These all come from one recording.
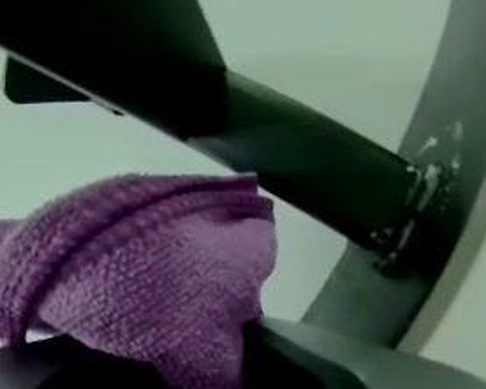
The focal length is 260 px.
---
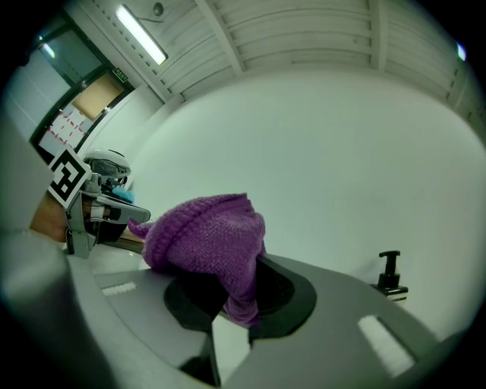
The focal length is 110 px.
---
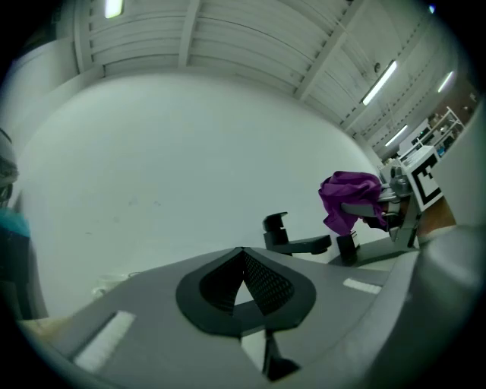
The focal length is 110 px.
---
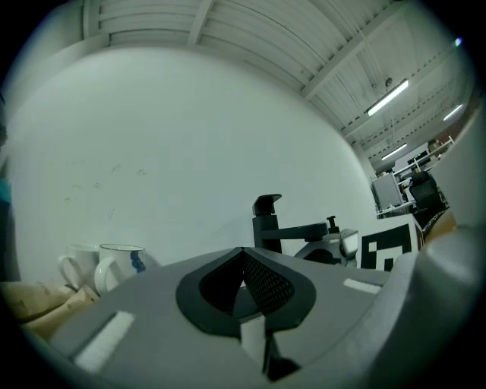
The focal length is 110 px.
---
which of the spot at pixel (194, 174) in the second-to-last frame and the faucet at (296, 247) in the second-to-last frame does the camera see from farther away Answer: The spot at pixel (194, 174) in the second-to-last frame
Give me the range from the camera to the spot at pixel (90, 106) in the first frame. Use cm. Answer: 20.4 cm
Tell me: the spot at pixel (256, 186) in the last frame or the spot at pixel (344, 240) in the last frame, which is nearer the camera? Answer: The spot at pixel (344, 240) in the last frame
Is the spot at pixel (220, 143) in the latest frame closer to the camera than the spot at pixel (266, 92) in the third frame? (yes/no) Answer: Yes
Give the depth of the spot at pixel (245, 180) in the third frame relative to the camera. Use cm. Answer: 36.9 cm
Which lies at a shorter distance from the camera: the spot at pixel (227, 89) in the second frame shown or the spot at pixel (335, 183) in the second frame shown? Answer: The spot at pixel (335, 183) in the second frame shown
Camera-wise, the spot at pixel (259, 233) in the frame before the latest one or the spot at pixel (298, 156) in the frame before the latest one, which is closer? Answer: The spot at pixel (259, 233) in the frame before the latest one
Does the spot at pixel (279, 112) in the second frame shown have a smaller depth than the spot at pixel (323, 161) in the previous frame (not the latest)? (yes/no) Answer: Yes
